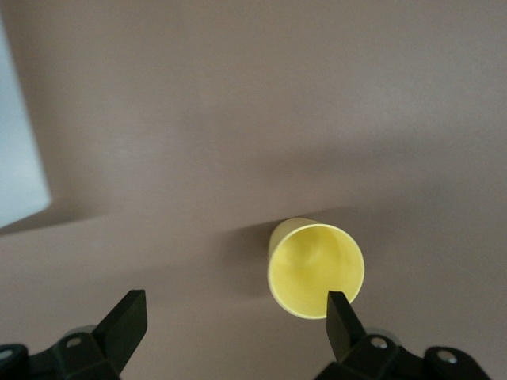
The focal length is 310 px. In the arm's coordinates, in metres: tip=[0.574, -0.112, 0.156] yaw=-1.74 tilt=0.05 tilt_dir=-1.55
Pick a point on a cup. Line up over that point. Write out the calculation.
Cup: pixel (315, 259)
Going straight down, the gripper lands at: (238, 242)
Offset right in the image ≈ 0.078 m
Offset up in the image ≈ -0.018 m
Image right, in the arm's axes = (cos(yaw), sin(yaw)) = (cos(-1.74), sin(-1.74)) = (-0.168, -0.986)
Image up, in the arm's axes = (-sin(yaw), cos(yaw)) = (0.986, -0.168)
Move = offset right * image right + offset up * image up = 0.078 * (-0.168, -0.986) + (-0.018) * (0.986, -0.168) = (-0.031, -0.074) m
New position = tip + move = (0.574, -0.112) + (-0.031, -0.074) = (0.543, -0.186) m
Length of the move = sqrt((-0.031)^2 + (-0.074)^2) = 0.080 m
Lined up to begin with (within 0.02 m)? 0.080 >= 0.02, so no
